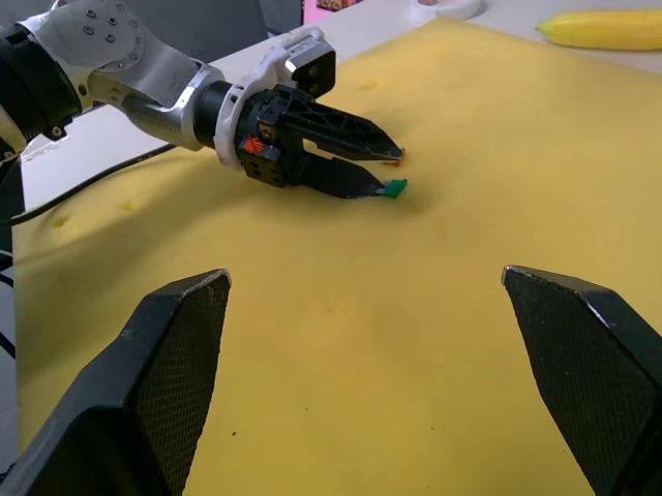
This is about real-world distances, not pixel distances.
Question: Checking: how far is pixel x=171, y=193 from pixel x=43, y=390? Round it. Reply in plain English.
Answer: I get 17 cm.

Question: So how far away from us is pixel x=393, y=473 in this picture? Round it. Reply in plain English.
Answer: Its depth is about 17 cm.

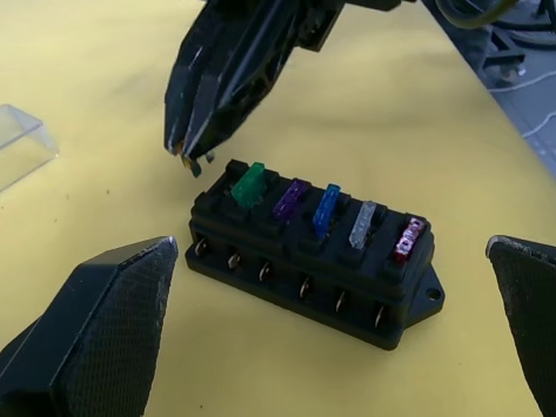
Question: Checking: how far is pixel x=29, y=120 from pixel x=101, y=222? Round it. Reply in plain English.
Answer: I get 10 cm.

Question: So how far away from us is pixel x=221, y=308 in this picture? Round it. Reply in plain English.
Answer: Its depth is about 19 cm.

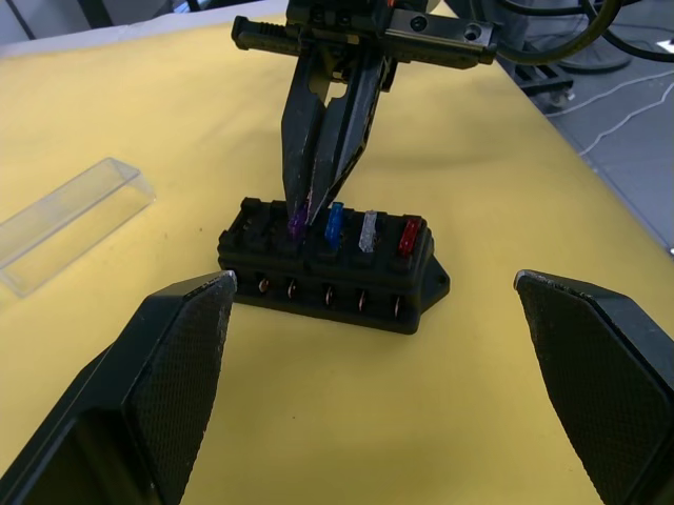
Question: Checking: how far is pixel x=203, y=317 from pixel x=177, y=438? Round it. Reply in plain English.
Answer: I get 2 cm.

Question: So how far away from us is pixel x=185, y=342 in this picture? Round it. Reply in plain English.
Answer: Its depth is about 7 cm.

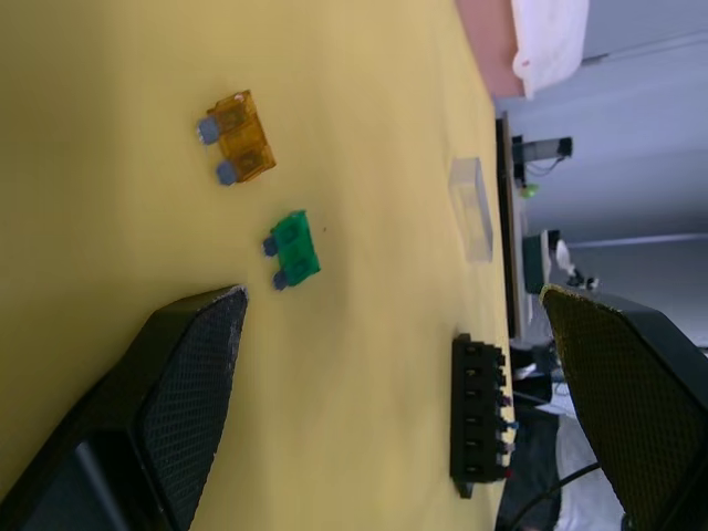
Question: Checking: how far is pixel x=311, y=366 from pixel x=83, y=96? Round it. Reply in plain English.
Answer: I get 9 cm.

Question: So how far away from us is pixel x=294, y=311 in this picture? Round it. Reply in plain English.
Answer: Its depth is about 12 cm.

